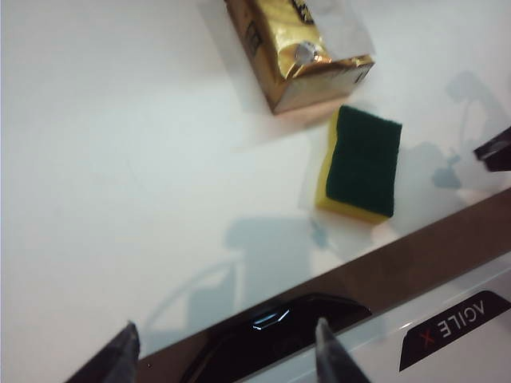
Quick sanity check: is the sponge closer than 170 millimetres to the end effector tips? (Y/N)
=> N
